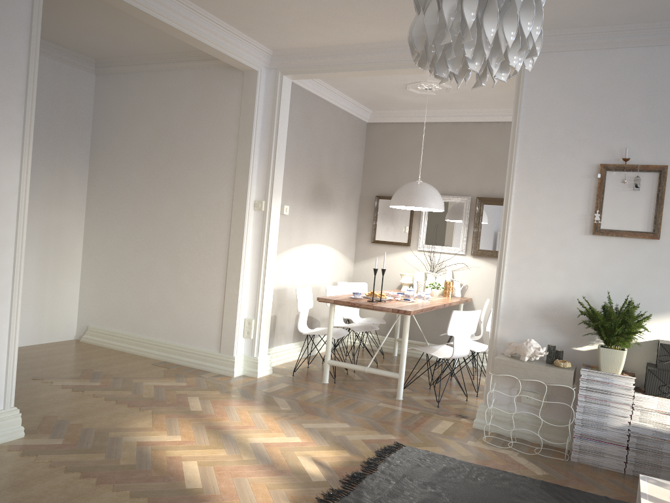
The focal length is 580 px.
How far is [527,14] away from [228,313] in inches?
157

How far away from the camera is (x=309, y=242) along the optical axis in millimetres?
5971

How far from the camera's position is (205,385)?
4.63 meters

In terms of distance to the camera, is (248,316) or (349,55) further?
(248,316)

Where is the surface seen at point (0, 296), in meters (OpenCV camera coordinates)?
(-1.78, 0.19, 3.09)

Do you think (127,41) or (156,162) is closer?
(127,41)

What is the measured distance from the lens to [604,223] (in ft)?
12.6

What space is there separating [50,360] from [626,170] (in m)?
4.72

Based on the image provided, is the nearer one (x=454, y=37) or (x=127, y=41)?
(x=454, y=37)

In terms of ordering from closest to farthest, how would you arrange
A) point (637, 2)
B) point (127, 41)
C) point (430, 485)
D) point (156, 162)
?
point (430, 485) < point (637, 2) < point (127, 41) < point (156, 162)

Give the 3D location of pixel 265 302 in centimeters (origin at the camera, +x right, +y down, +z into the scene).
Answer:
(-60, 37, 508)

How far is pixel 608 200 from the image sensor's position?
382cm

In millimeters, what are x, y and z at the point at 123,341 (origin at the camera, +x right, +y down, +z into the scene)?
(-2024, 775, 5566)

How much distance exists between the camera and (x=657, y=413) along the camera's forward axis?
346cm

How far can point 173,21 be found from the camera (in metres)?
3.98

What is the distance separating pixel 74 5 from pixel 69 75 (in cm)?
144

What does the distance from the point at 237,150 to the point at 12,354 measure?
8.26 ft

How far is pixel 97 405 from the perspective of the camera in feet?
12.8

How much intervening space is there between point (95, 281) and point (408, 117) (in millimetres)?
3824

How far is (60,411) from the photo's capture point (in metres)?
3.72

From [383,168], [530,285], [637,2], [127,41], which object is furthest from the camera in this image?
[383,168]

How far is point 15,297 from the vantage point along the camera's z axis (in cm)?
314

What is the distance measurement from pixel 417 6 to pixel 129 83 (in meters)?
4.69
